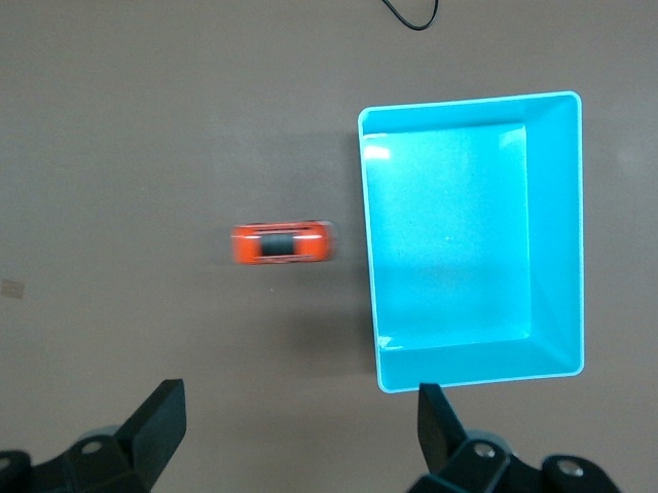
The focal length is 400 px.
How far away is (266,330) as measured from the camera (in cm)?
55.1

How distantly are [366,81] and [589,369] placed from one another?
511 mm

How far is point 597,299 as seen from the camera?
55.5 cm

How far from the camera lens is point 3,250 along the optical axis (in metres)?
0.53

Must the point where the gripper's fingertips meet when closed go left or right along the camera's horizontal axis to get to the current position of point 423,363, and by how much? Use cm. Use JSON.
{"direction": "right", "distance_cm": 13.1}

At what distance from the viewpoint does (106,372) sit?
55.4 centimetres

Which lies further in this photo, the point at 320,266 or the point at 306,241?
the point at 320,266

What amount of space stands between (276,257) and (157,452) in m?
0.35

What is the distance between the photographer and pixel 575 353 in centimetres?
48.2

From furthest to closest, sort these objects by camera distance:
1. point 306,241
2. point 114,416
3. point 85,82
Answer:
point 114,416 > point 85,82 > point 306,241

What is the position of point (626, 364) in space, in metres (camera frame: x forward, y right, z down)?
(0.566, 0.424, 0.167)

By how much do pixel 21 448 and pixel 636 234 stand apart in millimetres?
918

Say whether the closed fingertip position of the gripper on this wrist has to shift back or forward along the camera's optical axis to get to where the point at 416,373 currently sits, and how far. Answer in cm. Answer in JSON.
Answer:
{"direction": "forward", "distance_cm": 33.3}

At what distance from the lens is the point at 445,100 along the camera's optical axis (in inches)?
20.47

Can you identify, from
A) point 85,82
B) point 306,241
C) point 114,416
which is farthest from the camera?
point 114,416

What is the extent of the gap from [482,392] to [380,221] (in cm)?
28.8

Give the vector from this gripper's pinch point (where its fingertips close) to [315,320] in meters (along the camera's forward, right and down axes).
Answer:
(0.387, -0.012, 0.041)

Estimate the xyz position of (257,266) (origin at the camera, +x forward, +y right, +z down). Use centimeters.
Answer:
(54.0, -10.0, 2.5)

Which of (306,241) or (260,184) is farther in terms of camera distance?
(260,184)

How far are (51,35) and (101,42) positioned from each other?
0.06m

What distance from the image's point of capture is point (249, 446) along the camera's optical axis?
570mm

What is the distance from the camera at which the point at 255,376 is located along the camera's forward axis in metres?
0.56

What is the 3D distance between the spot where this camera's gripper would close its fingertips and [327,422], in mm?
447

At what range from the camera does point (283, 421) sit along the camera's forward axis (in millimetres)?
567

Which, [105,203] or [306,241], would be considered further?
[105,203]

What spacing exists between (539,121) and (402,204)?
198 millimetres

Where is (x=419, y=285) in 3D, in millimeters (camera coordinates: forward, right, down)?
(548, 122, 51)
